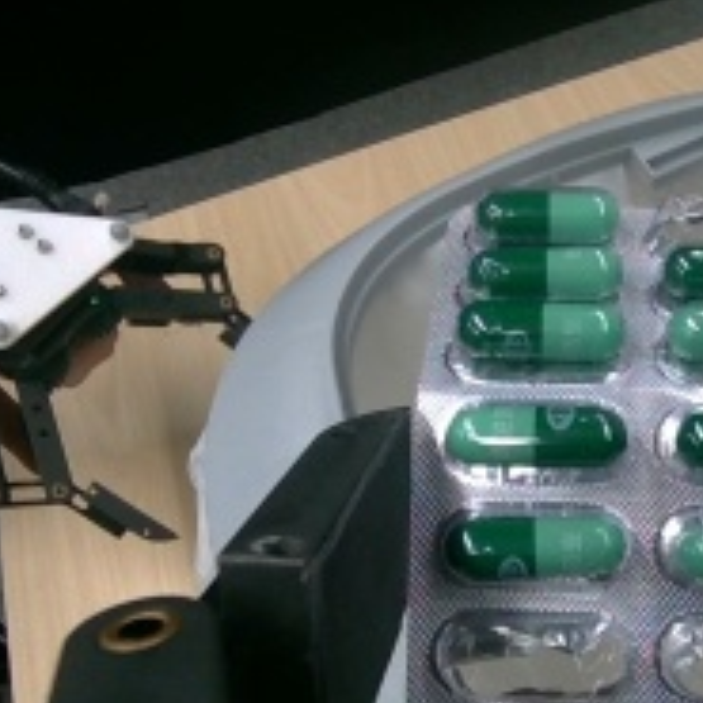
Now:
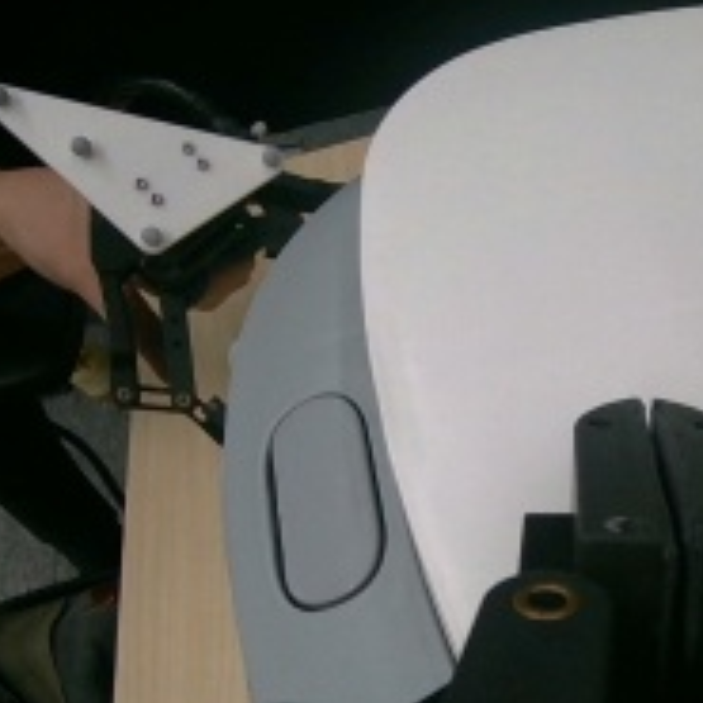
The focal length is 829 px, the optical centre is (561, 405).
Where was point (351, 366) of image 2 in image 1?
hidden
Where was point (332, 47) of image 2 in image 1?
[151, 94]
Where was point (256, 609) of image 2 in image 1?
hidden
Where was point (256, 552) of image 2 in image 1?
hidden
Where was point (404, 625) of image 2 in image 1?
hidden
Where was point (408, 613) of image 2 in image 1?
hidden
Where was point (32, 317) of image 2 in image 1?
out of view
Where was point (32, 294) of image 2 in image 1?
out of view
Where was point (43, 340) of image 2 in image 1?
out of view
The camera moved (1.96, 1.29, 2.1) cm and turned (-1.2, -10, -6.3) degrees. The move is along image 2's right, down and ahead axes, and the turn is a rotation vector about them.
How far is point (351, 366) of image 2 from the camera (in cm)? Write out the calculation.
Same point in image 1: hidden, so can't triangulate
Estimated depth ≈ 16.0 cm
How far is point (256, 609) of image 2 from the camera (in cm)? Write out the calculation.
Same point in image 1: hidden, so can't triangulate
Estimated depth ≈ 14.4 cm
